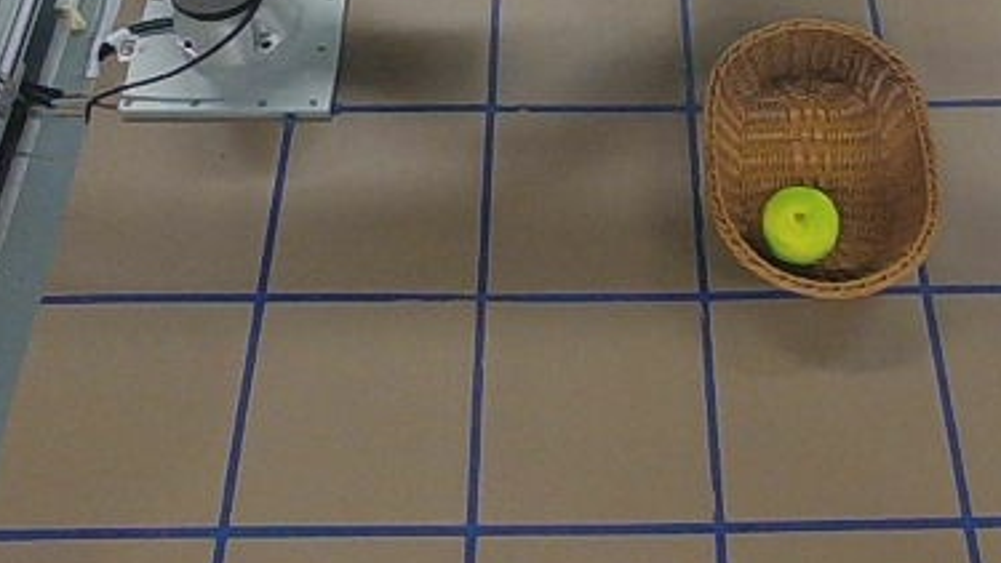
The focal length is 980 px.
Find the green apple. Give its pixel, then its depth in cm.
(802, 225), 100.8 cm
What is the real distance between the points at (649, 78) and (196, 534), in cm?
69.3
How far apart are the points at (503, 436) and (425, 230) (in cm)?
24.8
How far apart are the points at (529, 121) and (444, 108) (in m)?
0.104
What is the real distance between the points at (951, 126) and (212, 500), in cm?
89.8
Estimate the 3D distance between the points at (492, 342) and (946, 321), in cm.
48.0
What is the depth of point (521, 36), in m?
1.234
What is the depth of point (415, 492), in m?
0.961
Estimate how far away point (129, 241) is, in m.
1.095
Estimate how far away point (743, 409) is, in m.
1.002
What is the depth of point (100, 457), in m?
0.981
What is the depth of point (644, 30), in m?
1.237
